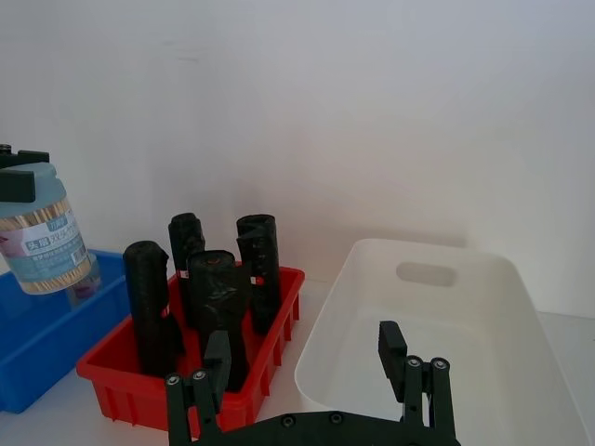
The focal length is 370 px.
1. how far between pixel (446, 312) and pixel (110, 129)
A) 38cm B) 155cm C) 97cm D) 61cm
D
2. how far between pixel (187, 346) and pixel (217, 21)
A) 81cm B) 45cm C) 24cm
B
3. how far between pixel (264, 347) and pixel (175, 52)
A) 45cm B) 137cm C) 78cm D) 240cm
A
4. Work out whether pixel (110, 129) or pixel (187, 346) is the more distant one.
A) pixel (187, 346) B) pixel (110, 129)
B
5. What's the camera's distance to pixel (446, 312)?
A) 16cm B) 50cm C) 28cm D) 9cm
B
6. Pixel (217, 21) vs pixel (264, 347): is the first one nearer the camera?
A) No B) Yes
A
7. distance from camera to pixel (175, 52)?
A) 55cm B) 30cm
A
